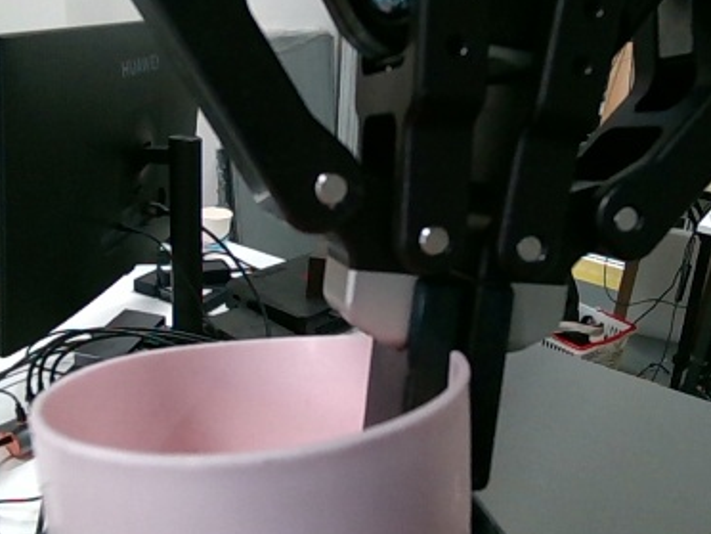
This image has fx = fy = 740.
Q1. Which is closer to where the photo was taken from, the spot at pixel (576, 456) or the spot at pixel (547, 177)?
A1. the spot at pixel (547, 177)

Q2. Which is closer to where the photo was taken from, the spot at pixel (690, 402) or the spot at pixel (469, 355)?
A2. the spot at pixel (469, 355)

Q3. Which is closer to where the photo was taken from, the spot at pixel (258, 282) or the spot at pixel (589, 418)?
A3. the spot at pixel (589, 418)

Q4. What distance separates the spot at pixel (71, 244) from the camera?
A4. 81.3 centimeters

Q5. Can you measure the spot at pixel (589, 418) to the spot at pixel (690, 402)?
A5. 17.3 centimeters

